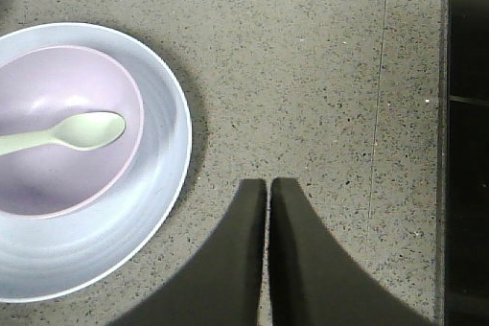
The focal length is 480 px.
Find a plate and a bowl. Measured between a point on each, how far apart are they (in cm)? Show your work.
Plate: at (19, 259), depth ≈ 34.4 cm
Bowl: at (52, 83), depth ≈ 39.6 cm
Difference in the image plane ≈ 12.7 cm
Depth difference = 39.6 − 34.4 = 5.2 cm
Total distance = √(difference in the image plane² + depth difference²) = √(12.7² + 5.2²) = 13.7 cm
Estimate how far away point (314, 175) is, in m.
0.391
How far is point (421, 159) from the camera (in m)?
0.401
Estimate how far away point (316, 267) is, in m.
0.078
